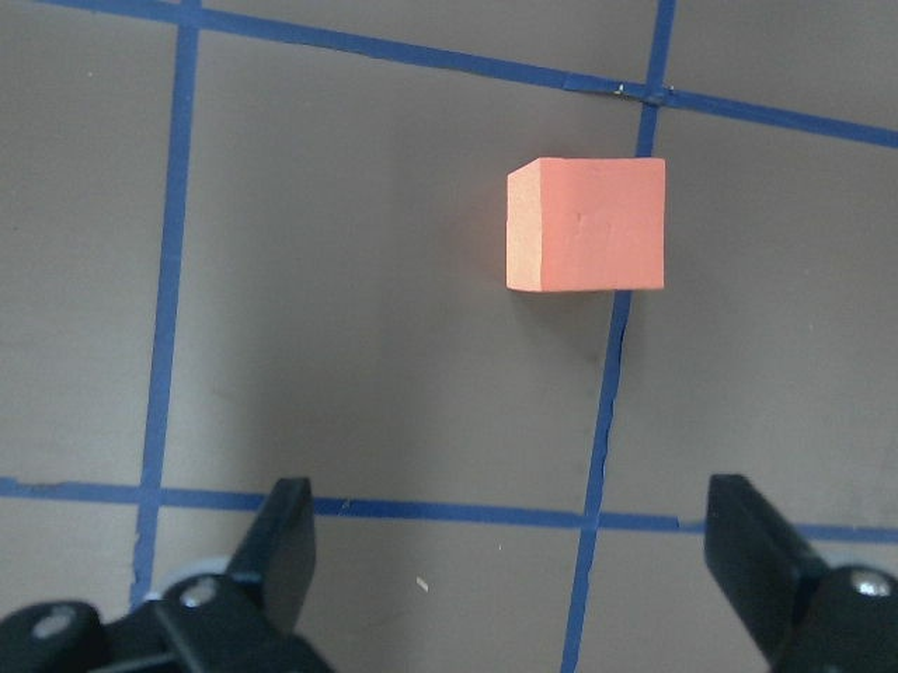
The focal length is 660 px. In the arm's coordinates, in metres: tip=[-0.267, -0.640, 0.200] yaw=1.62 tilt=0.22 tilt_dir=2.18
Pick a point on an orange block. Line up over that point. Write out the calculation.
Orange block: at (584, 230)
Going straight down, the gripper lands at: (421, 373)
Gap right in the picture: about 0.069 m
Gap up in the picture: about 0.072 m
Picture right, in the arm's axes = (cos(yaw), sin(yaw)) = (cos(1.62), sin(1.62)) = (-0.049, 0.999)
Picture up, in the arm's axes = (-sin(yaw), cos(yaw)) = (-0.999, -0.049)
Move = gap right * picture right + gap up * picture up = 0.069 * (-0.049, 0.999) + 0.072 * (-0.999, -0.049) = (-0.075, 0.065) m
Goal = tip + move = (-0.267, -0.640) + (-0.075, 0.065) = (-0.342, -0.575) m
Length of the move = sqrt((-0.075)^2 + 0.065^2) = 0.099 m
Lined up before the move (within 0.02 m)? 0.099 >= 0.02, so no
